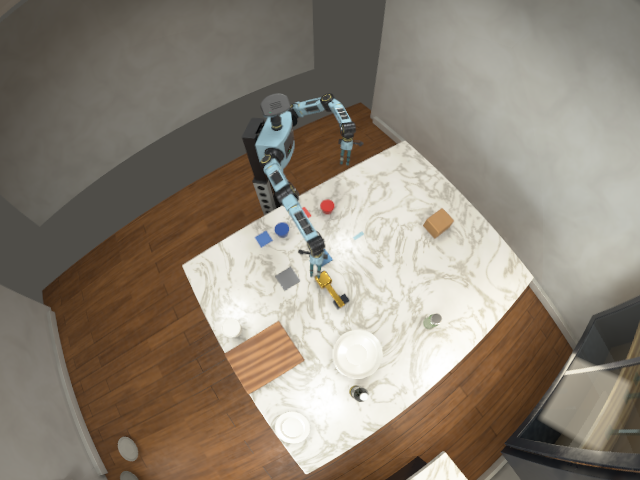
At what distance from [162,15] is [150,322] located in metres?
3.378

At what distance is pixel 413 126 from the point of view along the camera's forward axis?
295.4cm

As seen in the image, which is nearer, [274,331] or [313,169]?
[274,331]

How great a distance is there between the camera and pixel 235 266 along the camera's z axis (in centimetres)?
164.6

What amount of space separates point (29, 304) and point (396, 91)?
16.186 feet

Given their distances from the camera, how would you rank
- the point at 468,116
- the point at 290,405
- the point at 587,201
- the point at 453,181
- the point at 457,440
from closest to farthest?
the point at 290,405 → the point at 587,201 → the point at 457,440 → the point at 468,116 → the point at 453,181

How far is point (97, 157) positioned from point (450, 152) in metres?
4.492

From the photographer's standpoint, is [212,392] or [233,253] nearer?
[233,253]

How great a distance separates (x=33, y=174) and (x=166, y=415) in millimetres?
3523

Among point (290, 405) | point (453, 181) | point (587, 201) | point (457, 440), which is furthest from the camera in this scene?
point (453, 181)

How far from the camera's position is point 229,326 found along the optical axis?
4.642 ft

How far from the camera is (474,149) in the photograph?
2378 millimetres

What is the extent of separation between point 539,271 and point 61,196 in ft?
20.249

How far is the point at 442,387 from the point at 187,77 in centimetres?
454.7

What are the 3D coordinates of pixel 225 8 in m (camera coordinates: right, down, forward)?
(-1.164, -2.851, 2.552)

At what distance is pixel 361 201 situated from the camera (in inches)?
72.39

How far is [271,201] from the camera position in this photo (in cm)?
214.7

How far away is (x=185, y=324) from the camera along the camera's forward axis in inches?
93.39

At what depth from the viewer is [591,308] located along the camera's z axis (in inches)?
70.40

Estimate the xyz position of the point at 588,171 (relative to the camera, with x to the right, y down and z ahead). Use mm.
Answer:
(2001, -511, 1403)

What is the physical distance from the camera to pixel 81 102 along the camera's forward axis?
2297mm

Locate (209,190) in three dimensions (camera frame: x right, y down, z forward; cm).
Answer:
(-125.8, -56.4, 304.2)
